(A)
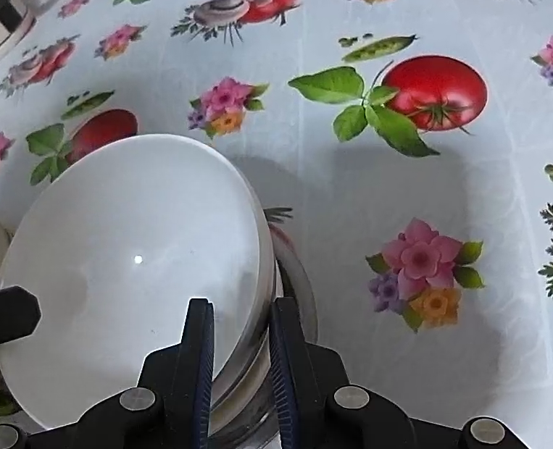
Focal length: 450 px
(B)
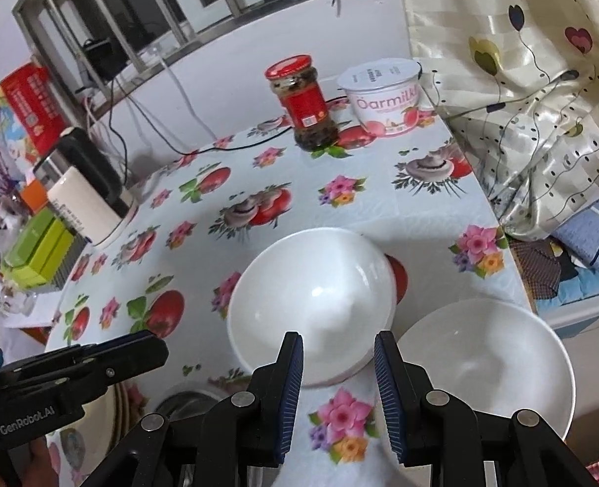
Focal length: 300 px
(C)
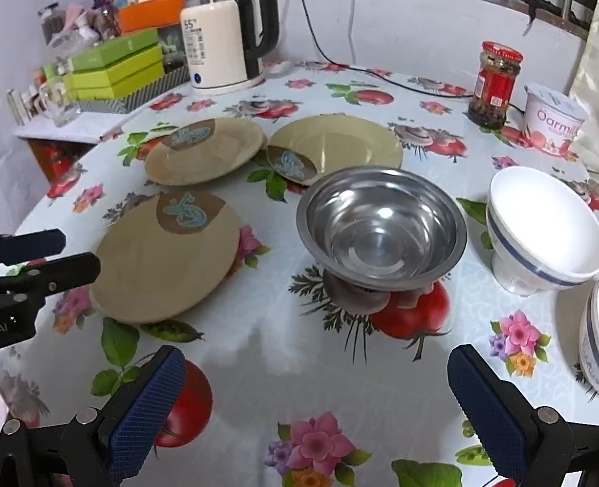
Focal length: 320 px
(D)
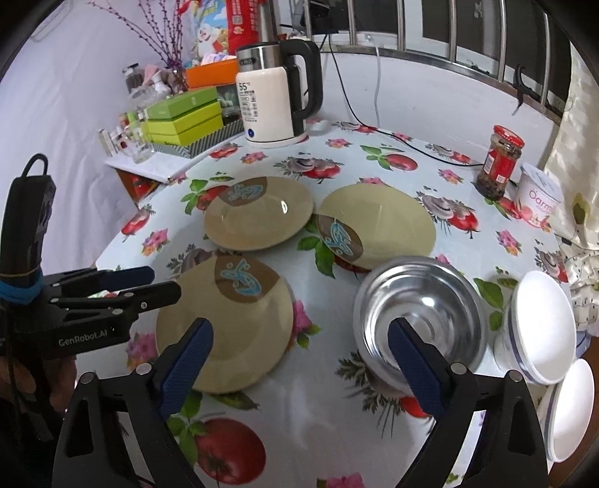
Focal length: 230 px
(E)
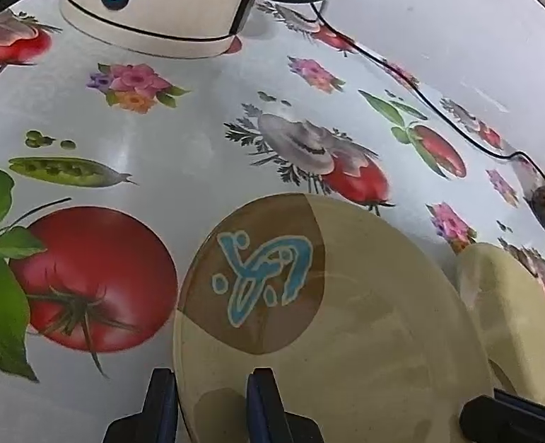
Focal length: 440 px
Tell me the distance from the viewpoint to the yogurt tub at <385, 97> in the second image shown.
33.9 cm
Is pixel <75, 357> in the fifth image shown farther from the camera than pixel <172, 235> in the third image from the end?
no
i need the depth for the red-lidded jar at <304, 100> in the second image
37.1 cm
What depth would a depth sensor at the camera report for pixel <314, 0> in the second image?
45.7 cm
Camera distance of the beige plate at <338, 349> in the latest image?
15.7 cm
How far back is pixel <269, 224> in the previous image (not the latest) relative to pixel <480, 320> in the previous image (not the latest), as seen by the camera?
14.3 cm
